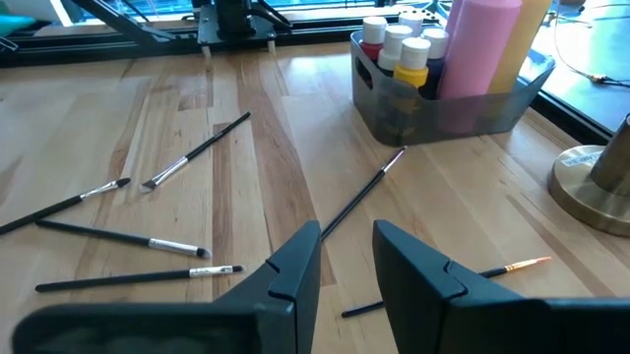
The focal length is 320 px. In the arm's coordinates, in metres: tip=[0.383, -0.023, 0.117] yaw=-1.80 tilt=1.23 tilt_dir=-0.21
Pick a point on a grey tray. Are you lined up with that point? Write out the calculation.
Grey tray: pixel (395, 103)
Where the gripper would land if lowered vertically: below the image
Error right in the image ≈ 0.060 m
Error up in the image ≈ 0.215 m
Image right, in the arm's axes = (cos(yaw), sin(yaw)) = (cos(-1.80), sin(-1.80)) = (-0.227, -0.974)
Image up, in the arm's axes = (-sin(yaw), cos(yaw)) = (0.974, -0.227)
Move = error right · image right + error up · image up = 0.060 · (-0.227, -0.974) + 0.215 · (0.974, -0.227) = (0.196, -0.107) m
Target = tip + move = (0.383, -0.023) + (0.196, -0.107) = (0.579, -0.130) m
Length of the move = √(0.196² + (-0.107)²) = 0.223 m
Lined up (within 0.02 m)? 0.223 ≥ 0.02, so no
